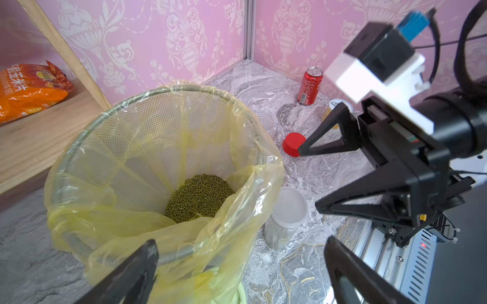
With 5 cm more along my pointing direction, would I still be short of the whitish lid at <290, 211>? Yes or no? yes
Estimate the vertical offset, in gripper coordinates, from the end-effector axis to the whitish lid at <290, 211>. down by 10.1 cm
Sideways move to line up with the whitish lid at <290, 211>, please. right by 7.1 cm
